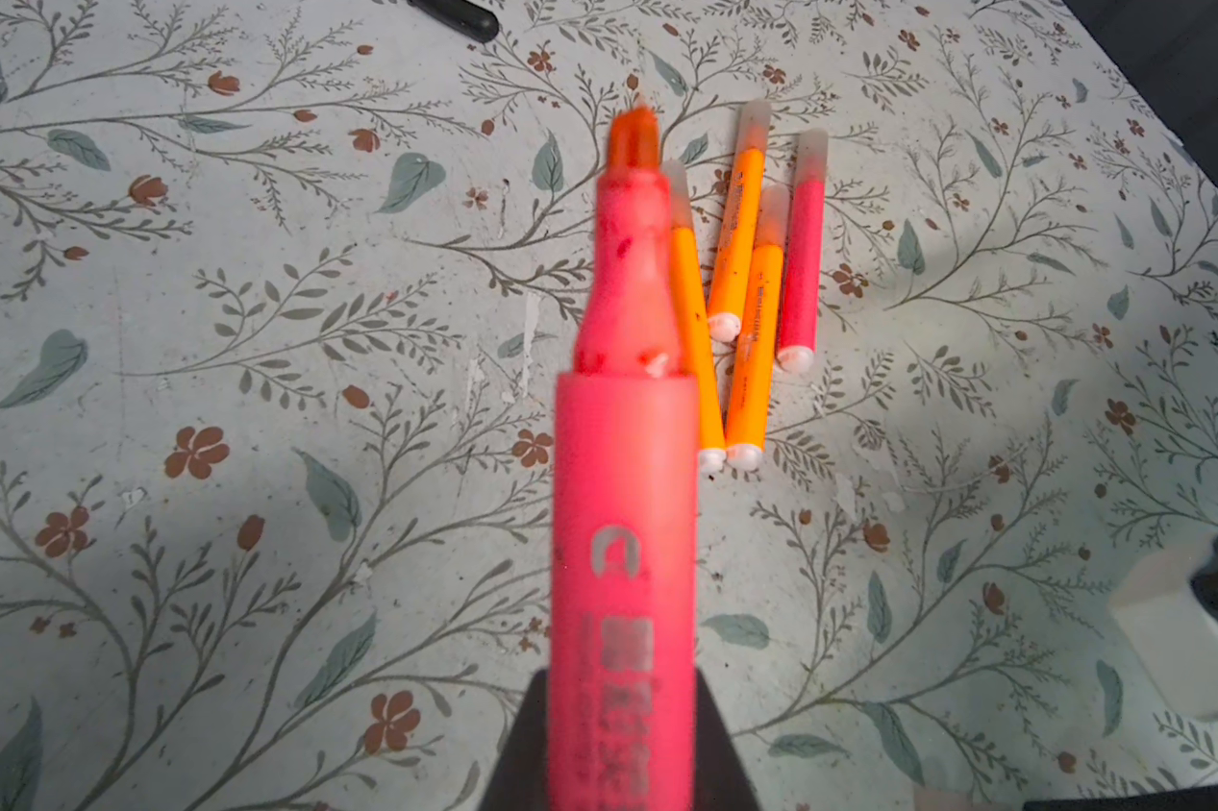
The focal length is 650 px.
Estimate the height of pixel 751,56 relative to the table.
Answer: 0.0 cm
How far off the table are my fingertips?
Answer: 12.1 cm
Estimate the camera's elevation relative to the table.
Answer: 22.3 cm
